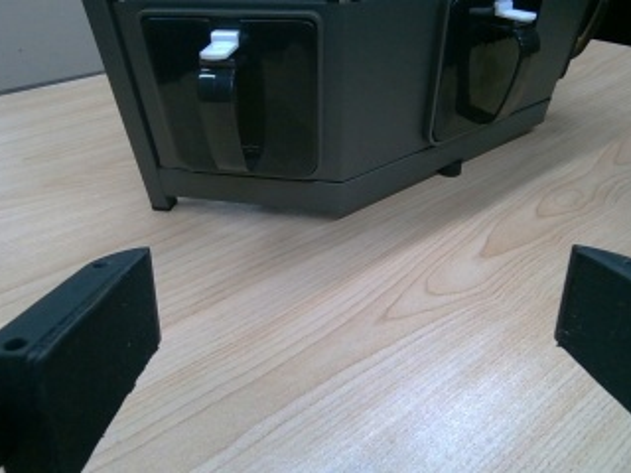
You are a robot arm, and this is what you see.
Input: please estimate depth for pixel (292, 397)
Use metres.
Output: around 0.149 m
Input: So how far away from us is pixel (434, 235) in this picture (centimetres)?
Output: around 22.0 cm
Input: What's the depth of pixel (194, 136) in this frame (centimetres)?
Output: around 20.3 cm
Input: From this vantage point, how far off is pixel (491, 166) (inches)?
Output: around 10.8 in
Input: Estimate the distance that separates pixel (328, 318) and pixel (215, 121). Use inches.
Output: around 3.6 in
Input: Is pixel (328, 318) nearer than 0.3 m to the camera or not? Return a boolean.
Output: true
